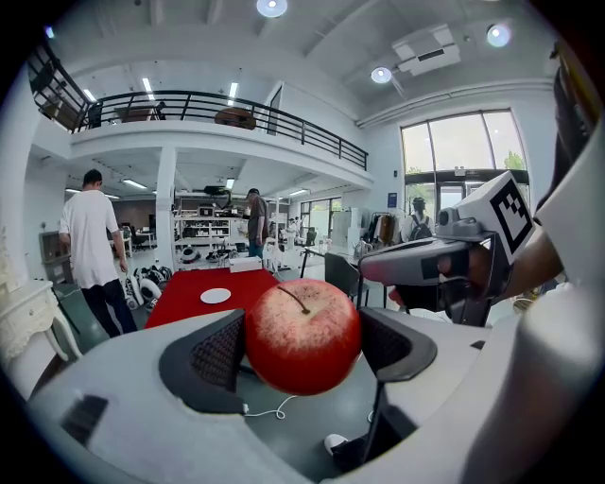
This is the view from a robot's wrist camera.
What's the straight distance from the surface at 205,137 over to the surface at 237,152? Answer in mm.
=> around 638 mm
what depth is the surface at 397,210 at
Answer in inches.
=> around 150.8 in
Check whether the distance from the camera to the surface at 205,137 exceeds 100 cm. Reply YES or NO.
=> YES
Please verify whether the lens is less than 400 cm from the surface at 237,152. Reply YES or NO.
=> YES
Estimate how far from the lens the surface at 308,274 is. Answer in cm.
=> around 325.7 cm
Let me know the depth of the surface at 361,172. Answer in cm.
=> around 400.7 cm
